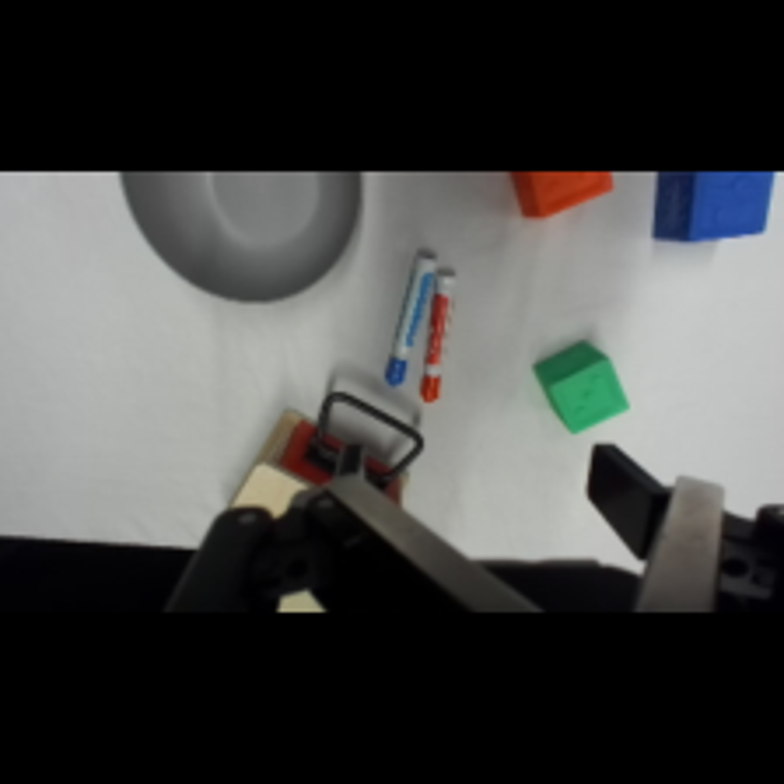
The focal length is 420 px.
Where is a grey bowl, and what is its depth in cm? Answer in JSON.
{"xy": [236, 236], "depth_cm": 36.7}
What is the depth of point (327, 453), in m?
0.39
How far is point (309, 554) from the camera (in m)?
0.10
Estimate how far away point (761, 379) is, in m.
0.41
